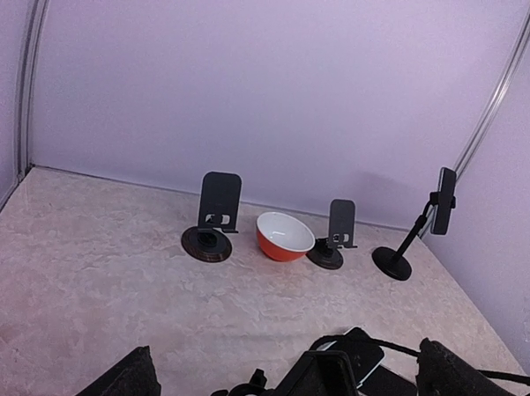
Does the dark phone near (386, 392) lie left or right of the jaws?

Right

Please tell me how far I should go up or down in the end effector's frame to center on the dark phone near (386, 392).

0.329 m down

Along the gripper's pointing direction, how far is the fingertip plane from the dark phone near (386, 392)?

~0.173 m

